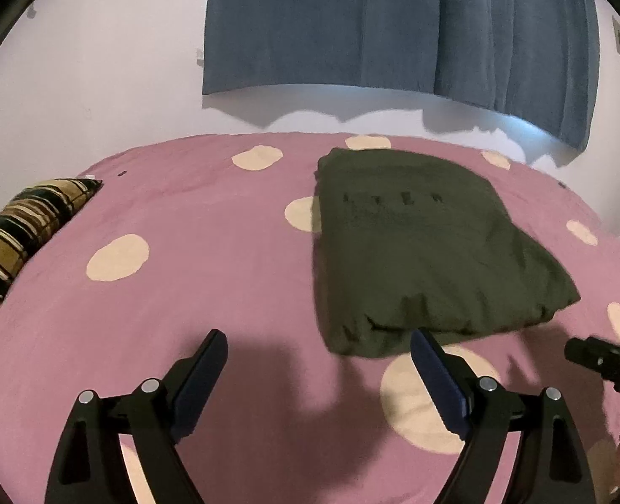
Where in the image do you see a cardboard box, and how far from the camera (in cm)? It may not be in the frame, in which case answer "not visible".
not visible
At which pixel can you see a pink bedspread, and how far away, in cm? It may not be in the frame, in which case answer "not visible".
column 191, row 241, 30.2 cm
